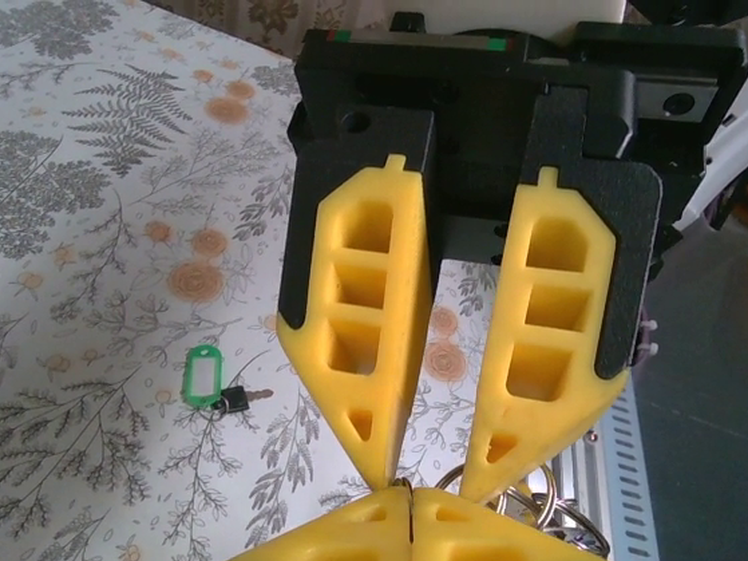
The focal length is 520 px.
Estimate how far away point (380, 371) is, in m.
0.10
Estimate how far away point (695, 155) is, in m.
0.12
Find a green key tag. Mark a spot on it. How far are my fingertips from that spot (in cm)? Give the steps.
Where the fingertips would meet: at (410, 513), depth: about 9.4 cm
Green key tag: at (204, 364), depth: about 35.6 cm
Ahead = object depth - fingertip depth = 35.6 - 9.4 = 26.2 cm
Right of the fingertips: about -13.6 cm
Down from the fingertips: about -0.5 cm
Straight-line distance = sqrt(ahead^2 + right^2 + down^2) = sqrt(26.2^2 + (-13.6)^2 + (-0.5)^2) = 29.5 cm
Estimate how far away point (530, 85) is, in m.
0.11
